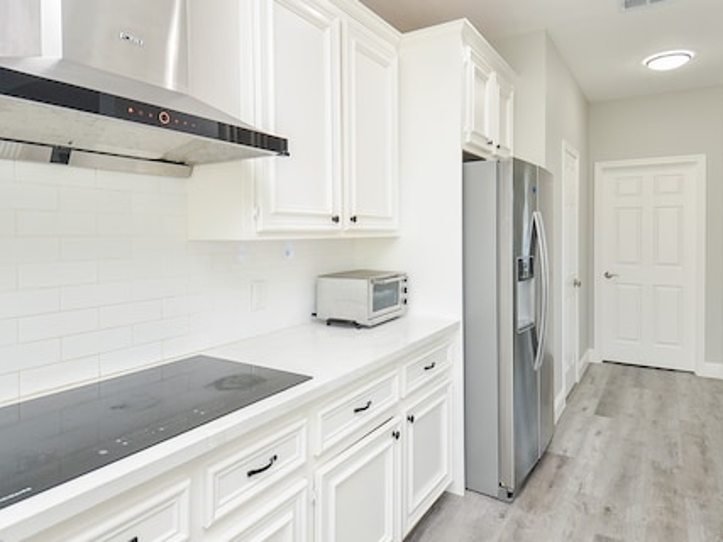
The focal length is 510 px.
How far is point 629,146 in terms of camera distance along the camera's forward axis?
5.19m

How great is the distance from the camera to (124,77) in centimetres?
139

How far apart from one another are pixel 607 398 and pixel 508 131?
7.95 feet

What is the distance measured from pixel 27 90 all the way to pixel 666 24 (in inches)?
153

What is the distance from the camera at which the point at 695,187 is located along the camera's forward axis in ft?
16.0

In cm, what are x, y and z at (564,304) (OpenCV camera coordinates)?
(166, 27, 419)

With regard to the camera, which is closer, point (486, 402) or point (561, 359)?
point (486, 402)

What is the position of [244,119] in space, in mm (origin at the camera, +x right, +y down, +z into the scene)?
(-402, -523, 1763)

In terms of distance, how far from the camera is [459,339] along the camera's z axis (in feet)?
8.81

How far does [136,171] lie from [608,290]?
5003 millimetres

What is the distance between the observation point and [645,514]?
8.35ft

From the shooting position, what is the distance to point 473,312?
271 cm

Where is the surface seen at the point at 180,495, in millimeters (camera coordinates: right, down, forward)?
(-410, 507, 1181)

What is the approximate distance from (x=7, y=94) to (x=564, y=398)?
165 inches

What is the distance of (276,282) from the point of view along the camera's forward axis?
240 centimetres

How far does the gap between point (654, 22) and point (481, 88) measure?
4.94 ft

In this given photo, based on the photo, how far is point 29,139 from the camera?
1.43 m

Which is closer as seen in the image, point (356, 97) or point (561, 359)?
point (356, 97)

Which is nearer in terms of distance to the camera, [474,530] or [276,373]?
[276,373]

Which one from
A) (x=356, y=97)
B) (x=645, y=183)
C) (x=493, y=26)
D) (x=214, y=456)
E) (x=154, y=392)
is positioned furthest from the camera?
(x=645, y=183)

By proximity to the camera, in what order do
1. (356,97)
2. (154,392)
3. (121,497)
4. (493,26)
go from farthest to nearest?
(493,26)
(356,97)
(154,392)
(121,497)

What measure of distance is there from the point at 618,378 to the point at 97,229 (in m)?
4.73

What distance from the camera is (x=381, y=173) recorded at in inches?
103
